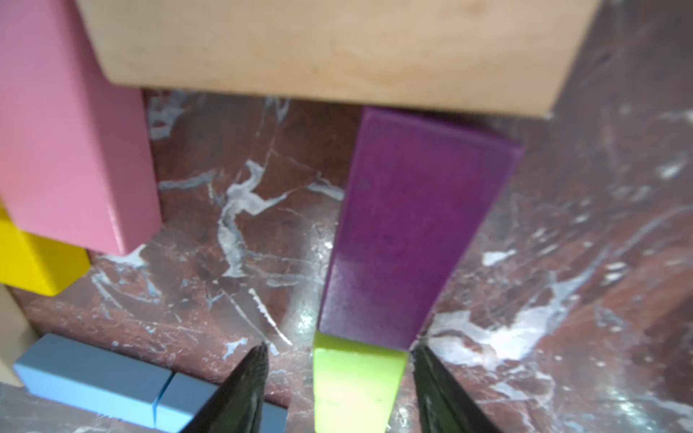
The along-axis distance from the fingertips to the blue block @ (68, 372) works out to 6 millimetres.
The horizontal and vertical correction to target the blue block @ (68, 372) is 126 millimetres to the left and 22 millimetres down.
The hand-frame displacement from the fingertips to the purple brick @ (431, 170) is 17 millimetres to the right, 75 millimetres up and 18 millimetres back.
